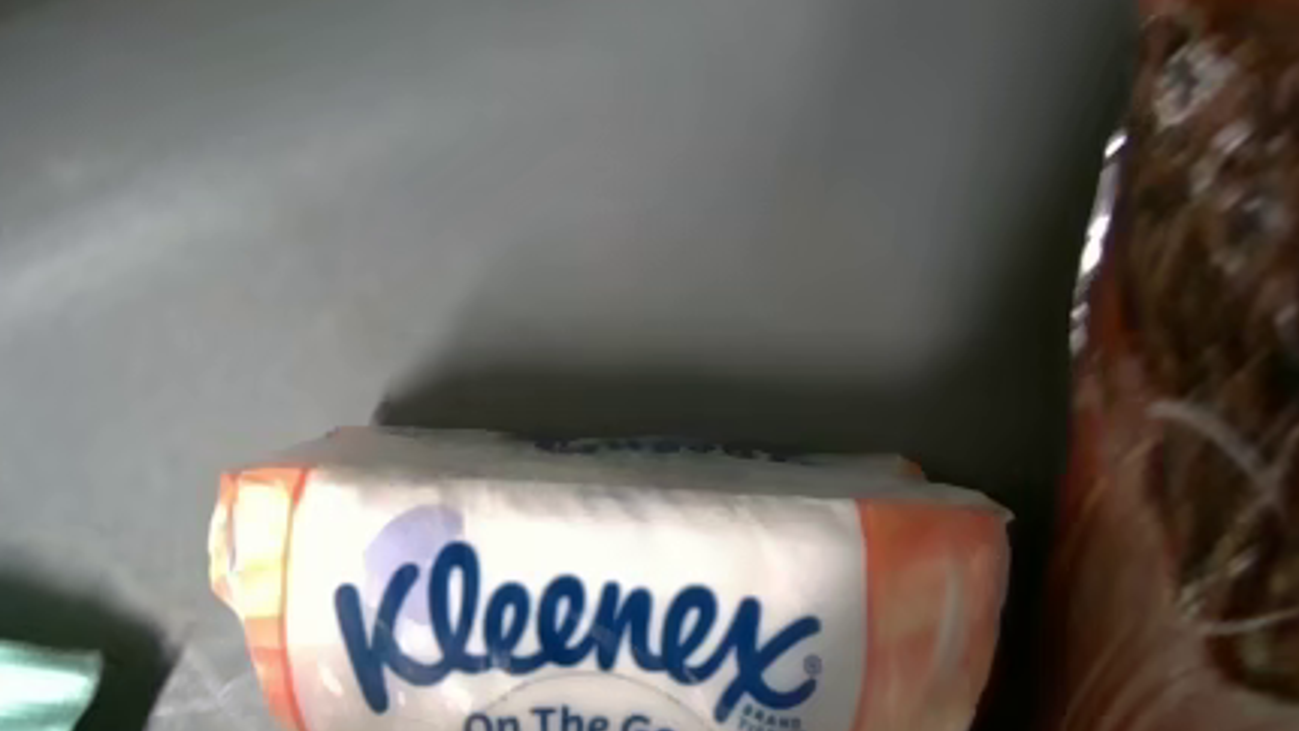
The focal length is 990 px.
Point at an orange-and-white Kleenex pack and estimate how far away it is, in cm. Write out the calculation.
Location: (620, 647)
Edge pixels: (282, 729), (965, 729)
Size in the image = 965 - 282 = 683 px
True size ≈ 4.7 cm
Distance from the camera = focal length · true size / size in the image = 990 · 4.7 / 683 = 6.8 cm
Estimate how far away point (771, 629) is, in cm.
6.4
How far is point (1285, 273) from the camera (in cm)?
7.4
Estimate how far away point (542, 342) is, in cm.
8.9
